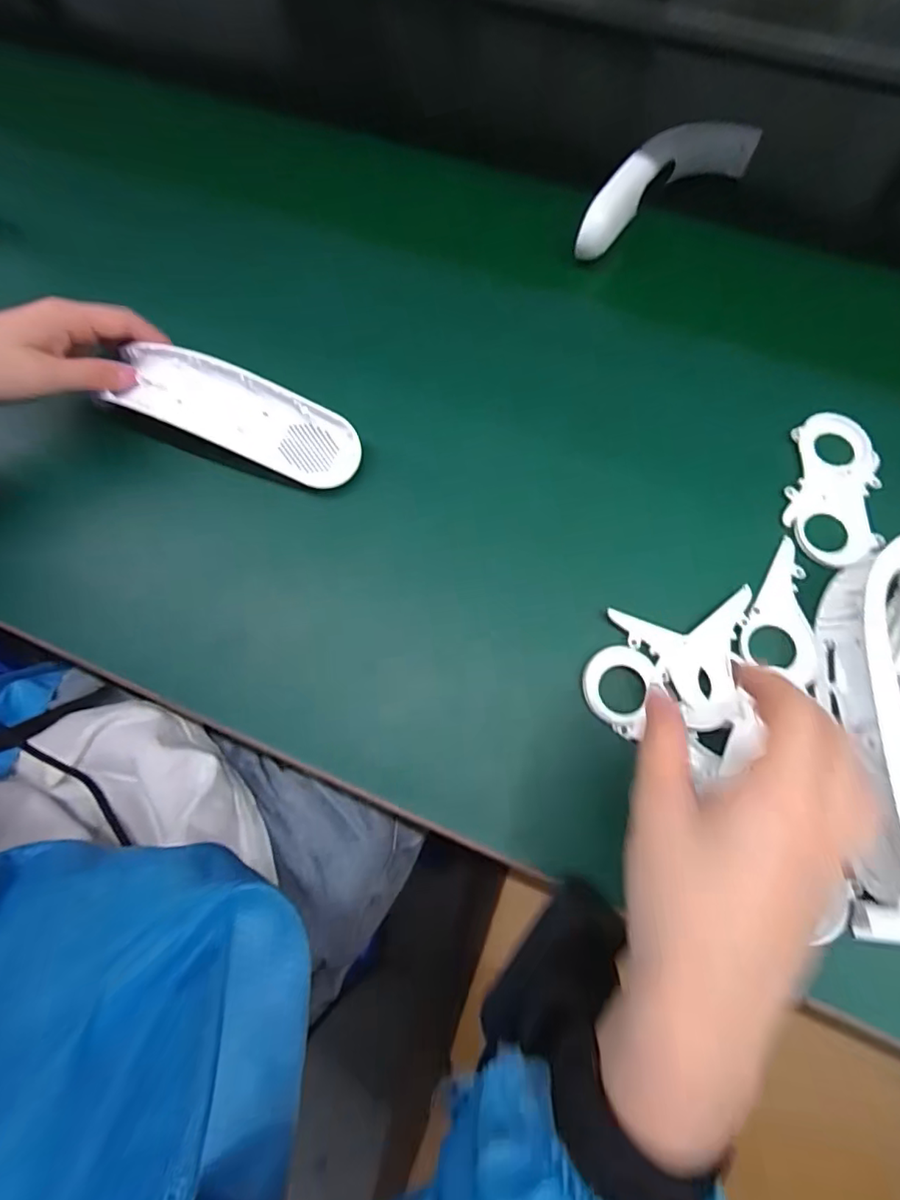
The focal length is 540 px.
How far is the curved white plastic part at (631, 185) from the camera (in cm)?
47.5
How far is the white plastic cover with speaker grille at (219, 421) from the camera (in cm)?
36.4
